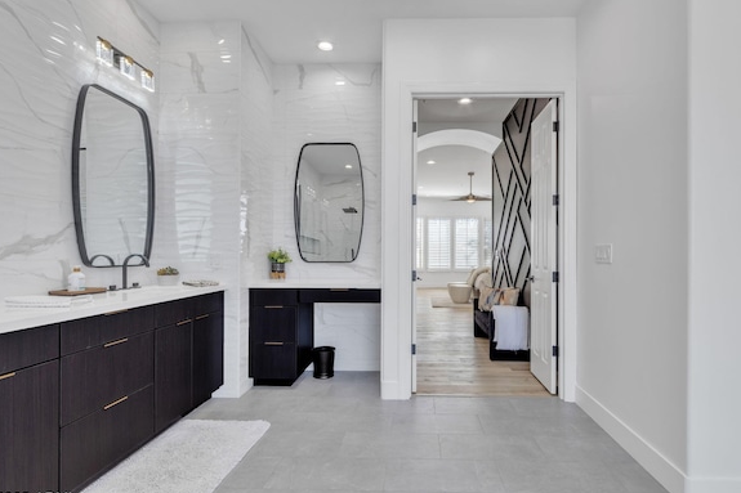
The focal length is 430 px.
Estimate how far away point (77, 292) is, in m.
2.438
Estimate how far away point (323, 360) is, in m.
4.059
